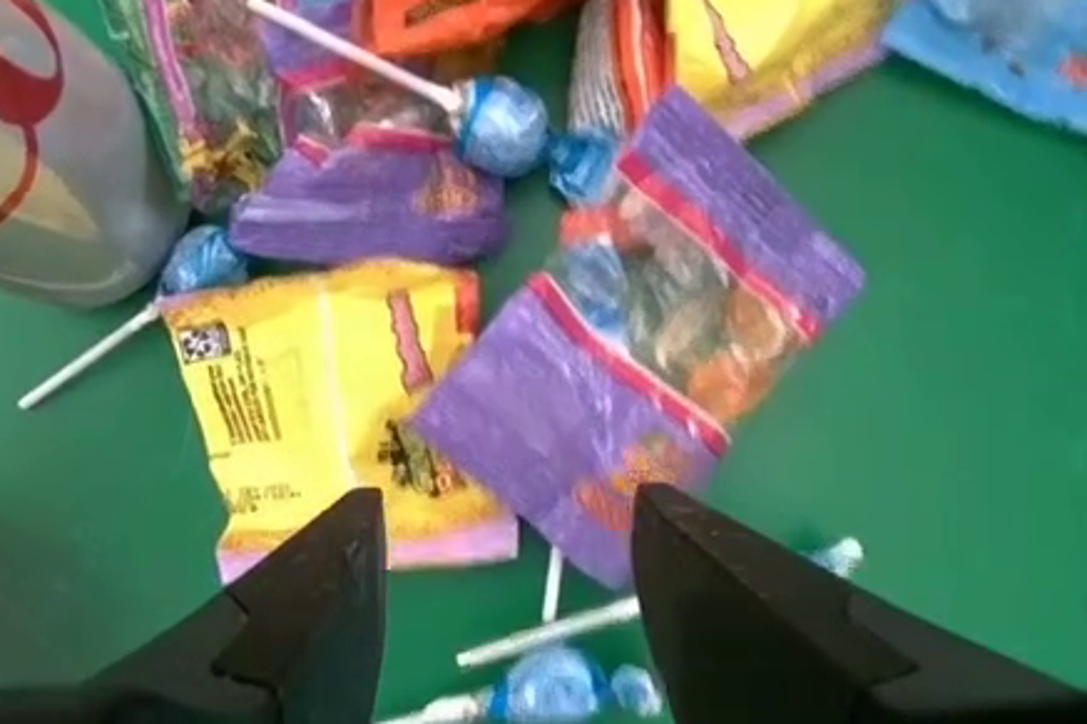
If the photo were rotated 90 degrees clockwise, which would be further right: the yellow candy packet near (774, 13) or the purple packet near (697, 279)?
=> the yellow candy packet
Pushing the yellow candy packet near (774, 13) from its right side in the image, would it travel toward the middle or the edge of the photo?
=> the middle
After rotating the image 180 degrees, would the purple packet near (697, 279) be shown higher than the yellow candy packet near (774, 13)?
=> yes
